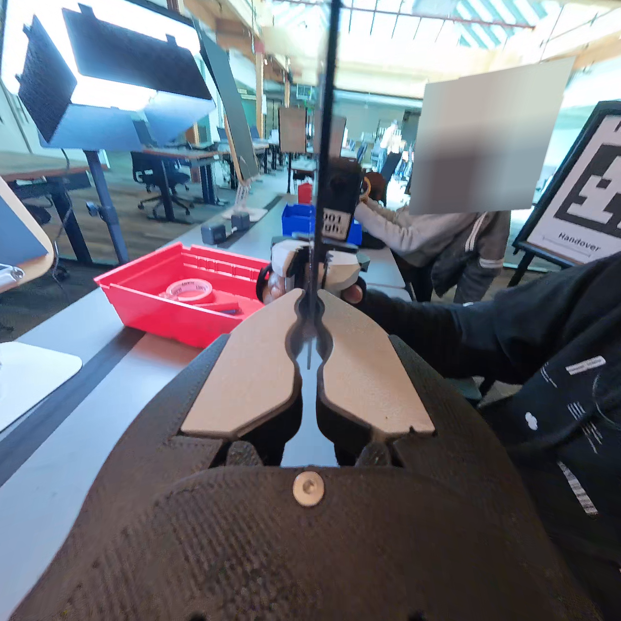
- depth diff the red plastic bin located at (161, 302) - the grey table located at (50, 470): 124 millimetres.
- depth to the thin flat black panel located at (324, 134): 71 millimetres.
- farther of the spot at pixel (259, 192) and the blue plastic bin located at (297, 220): The spot at pixel (259, 192).
- nearer of the spot at pixel (594, 569) and the spot at pixel (574, 399): The spot at pixel (594, 569).
